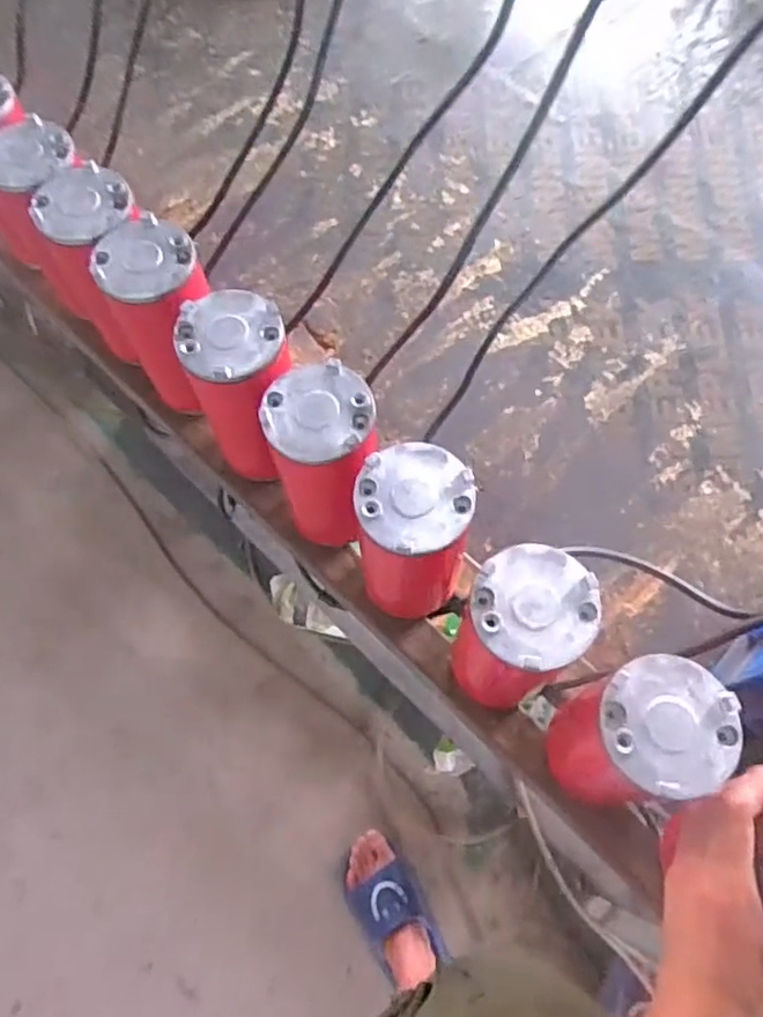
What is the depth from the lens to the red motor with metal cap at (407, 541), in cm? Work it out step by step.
Opposite edges: (414, 442), (414, 619)
Physical size across the line of sight: about 13.1 cm
Size in pixels = 619 - 442 = 177 px
Focal length: about 700 px
Distance = focal length * physical size / size in pixels = 700 * 13.1 / 177 = 51.8 cm
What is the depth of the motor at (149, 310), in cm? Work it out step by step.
Opposite edges: (105, 235), (201, 411)
Physical size across the line of sight: about 16.7 cm
Size in pixels = sqrt((201 - 105)^2 + (411 - 235)^2) = 200 px
Distance = focal length * physical size / size in pixels = 700 * 16.7 / 200 = 58.5 cm
